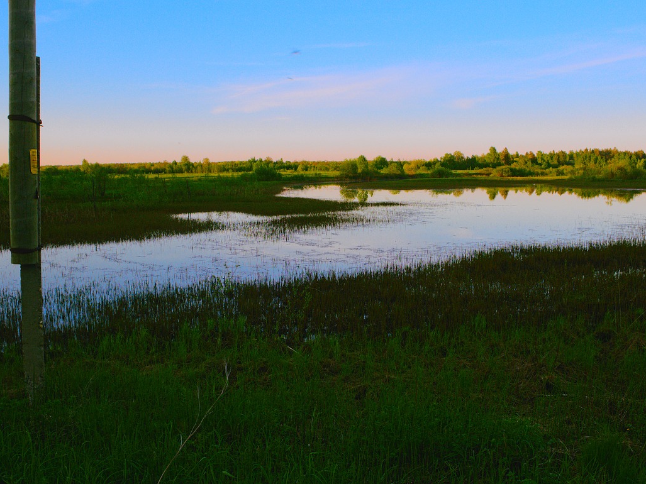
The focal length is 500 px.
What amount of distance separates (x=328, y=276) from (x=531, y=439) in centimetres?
897

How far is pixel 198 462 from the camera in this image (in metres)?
3.57

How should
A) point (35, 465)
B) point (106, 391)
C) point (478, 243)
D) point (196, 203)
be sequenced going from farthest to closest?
point (196, 203) > point (478, 243) > point (106, 391) > point (35, 465)

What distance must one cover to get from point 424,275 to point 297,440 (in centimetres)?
886

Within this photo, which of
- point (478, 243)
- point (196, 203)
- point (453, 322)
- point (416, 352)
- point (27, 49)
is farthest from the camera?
point (196, 203)

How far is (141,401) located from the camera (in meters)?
4.74

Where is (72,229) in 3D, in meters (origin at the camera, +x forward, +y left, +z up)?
(22.31, 11.03, 0.54)

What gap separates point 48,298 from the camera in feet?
35.3

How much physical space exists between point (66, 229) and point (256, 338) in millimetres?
18089

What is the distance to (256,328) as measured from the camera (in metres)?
8.19

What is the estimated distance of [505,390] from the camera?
5.20 m

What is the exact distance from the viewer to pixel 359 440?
13.1 feet

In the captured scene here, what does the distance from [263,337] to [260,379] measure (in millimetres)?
2076

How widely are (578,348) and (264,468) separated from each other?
4.89 metres

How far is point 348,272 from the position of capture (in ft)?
44.8

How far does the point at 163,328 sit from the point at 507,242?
14.9 m

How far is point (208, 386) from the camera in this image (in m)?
5.24

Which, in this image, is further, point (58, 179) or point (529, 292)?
point (58, 179)

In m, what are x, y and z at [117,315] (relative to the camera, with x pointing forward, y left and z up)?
(9.13, 3.70, -1.33)

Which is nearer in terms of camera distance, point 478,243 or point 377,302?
point 377,302

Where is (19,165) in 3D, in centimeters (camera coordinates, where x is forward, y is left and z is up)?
(419, 250, 63)

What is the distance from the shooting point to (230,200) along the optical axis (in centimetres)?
4293

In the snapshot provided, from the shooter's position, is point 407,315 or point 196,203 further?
point 196,203
